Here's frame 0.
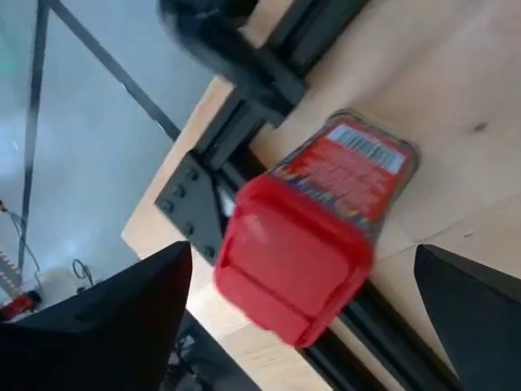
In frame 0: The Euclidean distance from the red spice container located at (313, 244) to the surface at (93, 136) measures 183.9 cm.
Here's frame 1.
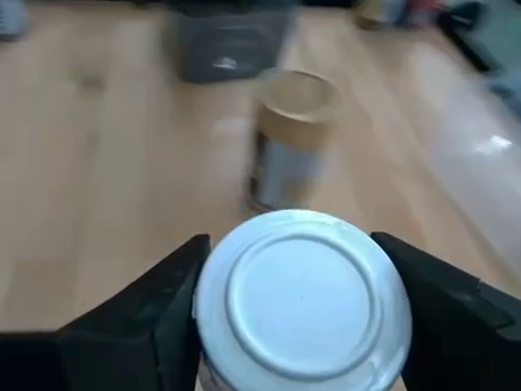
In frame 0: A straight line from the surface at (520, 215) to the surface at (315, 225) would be 10.2 cm long.
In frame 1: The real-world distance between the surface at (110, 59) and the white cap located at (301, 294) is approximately 45.3 cm.
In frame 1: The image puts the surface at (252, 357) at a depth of 7.7 cm.
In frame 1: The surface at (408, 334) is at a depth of 8.1 cm.
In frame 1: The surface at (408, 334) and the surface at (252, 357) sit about 3.2 cm from each other.
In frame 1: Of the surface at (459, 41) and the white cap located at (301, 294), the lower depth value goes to the white cap located at (301, 294).
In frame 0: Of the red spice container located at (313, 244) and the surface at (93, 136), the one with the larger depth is the surface at (93, 136).
